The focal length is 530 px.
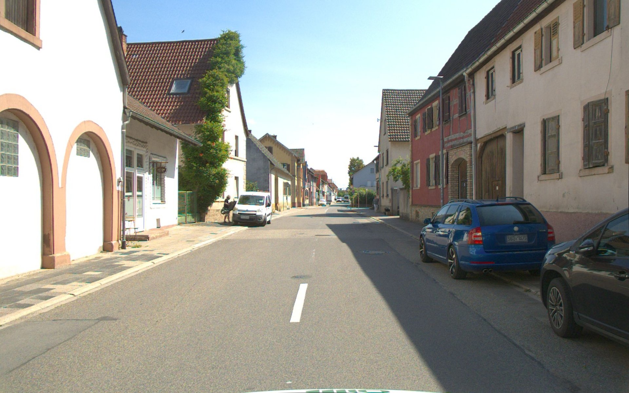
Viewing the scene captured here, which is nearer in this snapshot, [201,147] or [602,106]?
[602,106]

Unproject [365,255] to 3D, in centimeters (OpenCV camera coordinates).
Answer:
(118, 153, 1353)

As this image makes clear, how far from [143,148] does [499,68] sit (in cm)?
1323

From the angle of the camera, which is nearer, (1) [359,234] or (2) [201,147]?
(1) [359,234]

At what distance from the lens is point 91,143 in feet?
44.8

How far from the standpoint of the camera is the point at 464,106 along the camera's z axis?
852 inches

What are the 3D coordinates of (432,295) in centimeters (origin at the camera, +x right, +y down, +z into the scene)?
(174, 150, 817)

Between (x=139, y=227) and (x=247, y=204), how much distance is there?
416 inches

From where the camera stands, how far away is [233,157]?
99.0 ft

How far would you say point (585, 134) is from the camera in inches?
479

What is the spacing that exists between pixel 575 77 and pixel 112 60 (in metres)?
11.9

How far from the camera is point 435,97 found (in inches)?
1011

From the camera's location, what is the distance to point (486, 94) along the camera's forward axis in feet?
61.9

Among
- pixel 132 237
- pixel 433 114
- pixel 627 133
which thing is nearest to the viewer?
pixel 627 133

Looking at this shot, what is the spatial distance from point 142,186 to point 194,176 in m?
8.36

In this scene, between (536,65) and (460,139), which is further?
(460,139)

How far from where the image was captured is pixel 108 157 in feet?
46.9

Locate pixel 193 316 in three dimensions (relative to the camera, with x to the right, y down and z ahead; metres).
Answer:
(-1.60, 1.49, 6.71)

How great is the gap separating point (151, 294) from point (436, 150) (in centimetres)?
1992

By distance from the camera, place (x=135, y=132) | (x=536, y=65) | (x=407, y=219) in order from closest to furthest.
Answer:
(x=536, y=65) < (x=135, y=132) < (x=407, y=219)

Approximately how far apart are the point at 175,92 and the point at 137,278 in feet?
74.2

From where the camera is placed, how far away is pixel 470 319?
6547mm

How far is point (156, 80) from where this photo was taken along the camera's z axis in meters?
32.0
